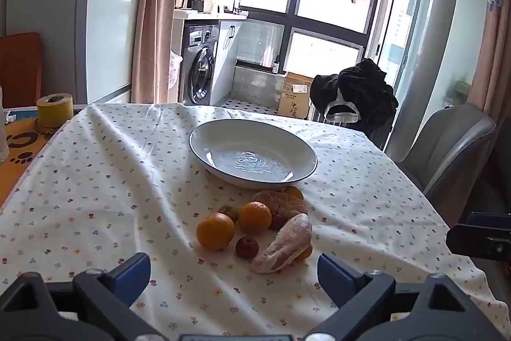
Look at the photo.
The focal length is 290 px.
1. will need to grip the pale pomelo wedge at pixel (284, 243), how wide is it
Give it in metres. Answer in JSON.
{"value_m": 0.031}
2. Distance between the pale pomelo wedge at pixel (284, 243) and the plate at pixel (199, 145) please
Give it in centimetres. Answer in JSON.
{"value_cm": 23.1}
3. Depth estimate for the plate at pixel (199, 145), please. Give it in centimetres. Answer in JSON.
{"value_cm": 45.9}
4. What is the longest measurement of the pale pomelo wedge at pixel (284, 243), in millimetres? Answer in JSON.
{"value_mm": 77}
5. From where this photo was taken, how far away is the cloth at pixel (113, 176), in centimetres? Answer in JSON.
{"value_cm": 39.7}
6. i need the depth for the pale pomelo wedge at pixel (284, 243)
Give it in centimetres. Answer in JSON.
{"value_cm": 29.9}
